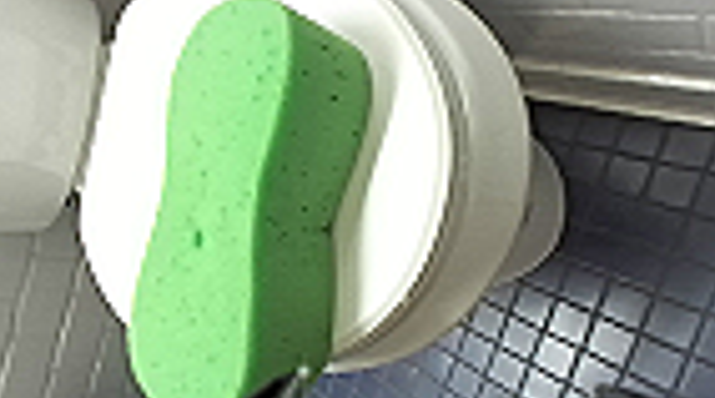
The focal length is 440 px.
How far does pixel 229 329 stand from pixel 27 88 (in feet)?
1.406

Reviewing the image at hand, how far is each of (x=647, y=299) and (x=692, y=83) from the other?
26.4 cm

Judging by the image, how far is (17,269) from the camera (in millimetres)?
751

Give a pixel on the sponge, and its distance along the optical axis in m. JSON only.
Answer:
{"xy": [249, 199], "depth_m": 0.218}

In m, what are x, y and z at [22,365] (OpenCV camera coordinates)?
(-0.607, 0.302, 0.802)

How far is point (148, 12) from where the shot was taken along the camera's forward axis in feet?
1.349

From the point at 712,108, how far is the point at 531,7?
0.262m

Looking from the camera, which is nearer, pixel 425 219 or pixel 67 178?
pixel 425 219

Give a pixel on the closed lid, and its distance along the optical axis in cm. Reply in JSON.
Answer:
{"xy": [415, 214], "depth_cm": 23.0}

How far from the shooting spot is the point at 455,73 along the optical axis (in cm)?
25.2

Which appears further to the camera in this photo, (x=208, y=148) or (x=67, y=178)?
(x=67, y=178)

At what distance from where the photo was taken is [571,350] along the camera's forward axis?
58.3 centimetres

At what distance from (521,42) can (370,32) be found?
0.291 meters

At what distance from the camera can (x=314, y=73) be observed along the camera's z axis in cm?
22.3

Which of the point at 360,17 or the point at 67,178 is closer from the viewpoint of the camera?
the point at 360,17

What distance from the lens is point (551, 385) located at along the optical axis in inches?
23.35

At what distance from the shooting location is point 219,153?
237mm

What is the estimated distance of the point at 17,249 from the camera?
742 millimetres

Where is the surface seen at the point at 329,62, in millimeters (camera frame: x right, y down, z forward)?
(-14, -71, 231)
